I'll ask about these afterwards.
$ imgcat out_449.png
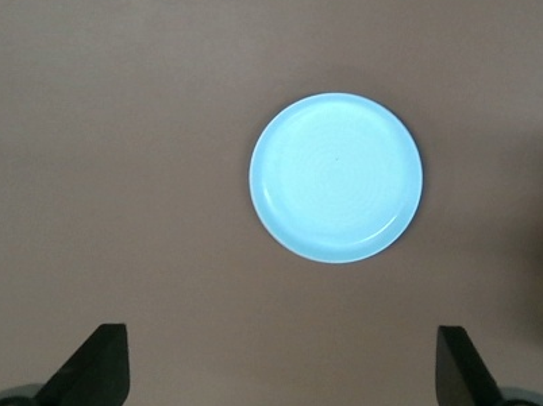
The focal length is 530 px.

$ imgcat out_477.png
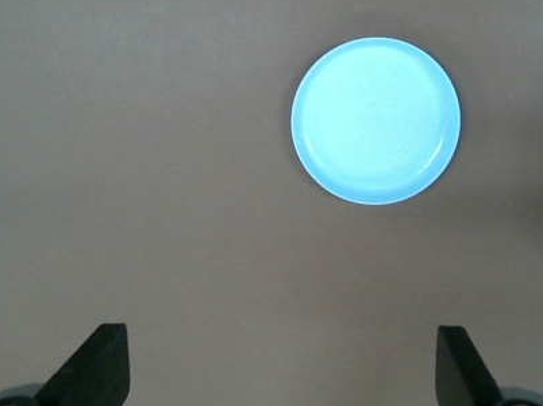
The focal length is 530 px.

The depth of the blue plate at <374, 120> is 593 mm.
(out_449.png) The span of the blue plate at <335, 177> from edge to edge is 186 mm.
